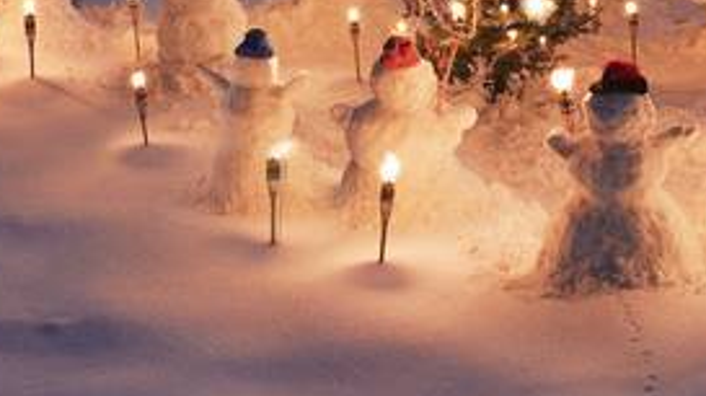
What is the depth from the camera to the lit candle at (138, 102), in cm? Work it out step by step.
Edge pixels: (137, 68), (143, 147)
Real size across the view ≈ 33.8 cm
Apparent size = sqrt((143 - 137)^2 + (147 - 68)^2) = 79 px
Focal length ≈ 1690 px
Distance from the camera = focal length * real size / apparent size = 1690 * 33.8 / 79 = 723.1 cm
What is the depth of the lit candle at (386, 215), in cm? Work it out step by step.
Edge pixels: (391, 152), (381, 265)
Real size across the view ≈ 40.1 cm
Apparent size = sqrt((391 - 381)^2 + (265 - 152)^2) = 113 px
Distance from the camera = focal length * real size / apparent size = 1690 * 40.1 / 113 = 599.7 cm
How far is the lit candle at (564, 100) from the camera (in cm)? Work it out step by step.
Edge pixels: (563, 65), (560, 127)
Real size across the view ≈ 25.0 cm
Apparent size = sqrt((563 - 560)^2 + (127 - 65)^2) = 62 px
Distance from the camera = focal length * real size / apparent size = 1690 * 25.0 / 62 = 681.5 cm
